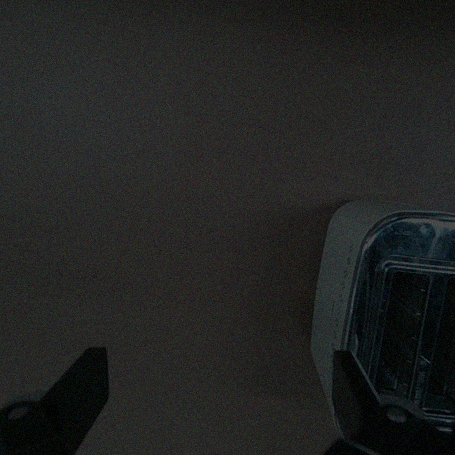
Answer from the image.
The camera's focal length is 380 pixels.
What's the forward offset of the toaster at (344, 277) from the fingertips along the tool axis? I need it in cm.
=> 22.3 cm
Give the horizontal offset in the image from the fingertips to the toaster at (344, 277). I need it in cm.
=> Right 11.0 cm
